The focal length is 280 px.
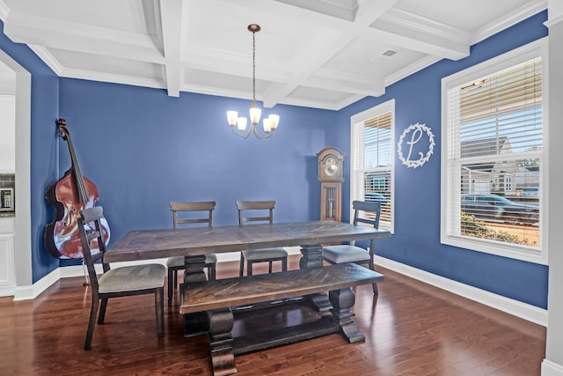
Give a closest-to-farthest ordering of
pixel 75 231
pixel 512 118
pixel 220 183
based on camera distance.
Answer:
pixel 512 118 < pixel 75 231 < pixel 220 183

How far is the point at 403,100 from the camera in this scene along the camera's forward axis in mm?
3740

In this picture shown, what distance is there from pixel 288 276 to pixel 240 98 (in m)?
3.18

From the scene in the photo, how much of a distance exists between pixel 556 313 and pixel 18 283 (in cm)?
447

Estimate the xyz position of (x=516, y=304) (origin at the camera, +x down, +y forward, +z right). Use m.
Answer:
(1.04, 2.50, 2.10)

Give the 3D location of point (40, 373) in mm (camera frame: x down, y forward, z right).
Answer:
(1152, 1733, -1498)

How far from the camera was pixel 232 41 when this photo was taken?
2941 mm

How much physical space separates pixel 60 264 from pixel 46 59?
250cm

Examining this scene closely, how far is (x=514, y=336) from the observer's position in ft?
7.10

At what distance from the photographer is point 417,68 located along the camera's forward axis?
11.3 feet

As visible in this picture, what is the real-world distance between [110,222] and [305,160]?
3148 millimetres

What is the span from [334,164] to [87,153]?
362 cm

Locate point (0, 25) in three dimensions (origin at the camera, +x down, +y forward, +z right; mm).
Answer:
(-1427, 2449, -2464)

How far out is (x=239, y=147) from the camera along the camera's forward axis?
177 inches

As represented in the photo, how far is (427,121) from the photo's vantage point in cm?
339

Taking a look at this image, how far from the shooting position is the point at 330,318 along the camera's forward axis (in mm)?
2354

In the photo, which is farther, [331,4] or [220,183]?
[220,183]

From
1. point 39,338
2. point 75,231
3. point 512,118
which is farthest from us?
point 75,231

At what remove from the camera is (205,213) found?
422cm

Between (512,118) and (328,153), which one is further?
(328,153)

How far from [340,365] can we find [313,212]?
128 inches

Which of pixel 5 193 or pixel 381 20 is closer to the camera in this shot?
pixel 381 20

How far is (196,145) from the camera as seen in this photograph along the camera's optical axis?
427 centimetres
